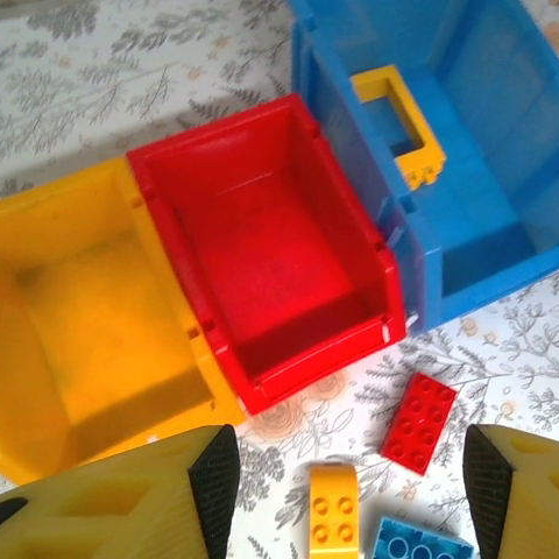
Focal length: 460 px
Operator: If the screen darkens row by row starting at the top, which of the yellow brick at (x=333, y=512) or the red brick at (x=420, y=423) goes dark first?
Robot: The red brick.
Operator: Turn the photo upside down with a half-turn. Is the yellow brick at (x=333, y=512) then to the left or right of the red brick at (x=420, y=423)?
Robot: Right.
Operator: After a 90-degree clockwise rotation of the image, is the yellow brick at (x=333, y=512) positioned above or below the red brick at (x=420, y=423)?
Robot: Above.
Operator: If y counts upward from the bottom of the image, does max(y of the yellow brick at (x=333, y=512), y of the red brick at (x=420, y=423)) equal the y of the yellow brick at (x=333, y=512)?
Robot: No.
